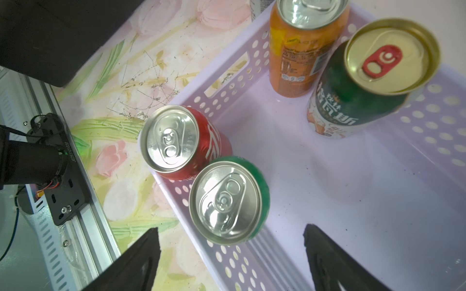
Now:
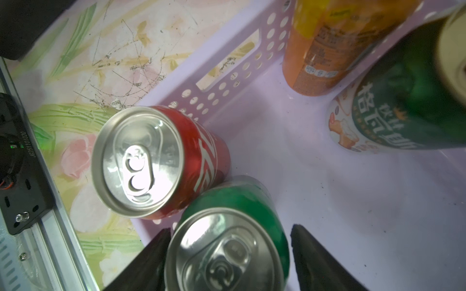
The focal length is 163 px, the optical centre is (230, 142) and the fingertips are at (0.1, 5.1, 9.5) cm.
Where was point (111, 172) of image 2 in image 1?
[152, 146]
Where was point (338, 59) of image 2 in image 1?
[300, 68]
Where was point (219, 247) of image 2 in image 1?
[222, 185]
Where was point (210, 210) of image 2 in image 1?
[216, 164]
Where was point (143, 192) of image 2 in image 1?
[173, 158]
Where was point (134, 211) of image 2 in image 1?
[168, 170]
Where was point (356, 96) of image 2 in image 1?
[316, 92]
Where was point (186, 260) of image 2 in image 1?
[202, 196]
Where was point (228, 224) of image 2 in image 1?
[227, 172]
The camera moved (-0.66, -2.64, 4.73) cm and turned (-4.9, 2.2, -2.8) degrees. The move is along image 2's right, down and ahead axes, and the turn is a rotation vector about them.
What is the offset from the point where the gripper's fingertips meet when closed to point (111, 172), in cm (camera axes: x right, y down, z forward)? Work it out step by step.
Match in image 1: (152, 146)
Lens distortion: small
Without the rotation = (152, 146) rotated by (4.9, -2.2, 2.8) degrees = (144, 128)
Disparity in y = 128 − 172 = -44 px
Pixels from centre = 128 − 142 = -14 px
Depth = (focal length × move down − pixels from centre × move ahead) / disparity = (163 × (-2.64) − (-14) × 4.73) / (-44) = (-430.32 − (-66.22)) / (-44) = -364.1 / (-44) = 8.3 cm
Right of the camera = (x − centre x) × depth / focal length = (111 − 230) × 8.3 / 163 = -6.1 cm
Down from the camera = (y − centre y) × depth / focal length = (172 − 142) × 8.3 / 163 = 1.5 cm
Offset = (right, down, depth) − fingertips = (-6.1, 1.5, 8.3) − (0.1, 5.1, 9.5) = (-6.2, -3.6, -1.2) cm
Between the fingers? no
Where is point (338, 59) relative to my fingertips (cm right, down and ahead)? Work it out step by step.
Match in image 1: (300, 68)
Lens distortion: small
Without the rotation = (300, 68) rotated by (4.9, -2.2, 2.8) degrees = (299, 55)
Disparity in x = 299 − 338 = -39 px
Pixels from centre = 299 − 230 = 69 px
Depth = (focal length × move right − pixels from centre × move ahead) / disparity = (163 × (-0.66) − 69 × 4.73) / (-39) = (-107.58 − 326.37) / (-39) = -433.95 / (-39) = 11.1 cm
Right of the camera ≈ 7.3 cm
Down from the camera ≈ -5.3 cm
Offset = (right, down, depth) − fingertips = (7.3, -5.3, 11.1) − (0.1, 5.1, 9.5) = (7.2, -10.4, 1.6) cm
Between the fingers? no
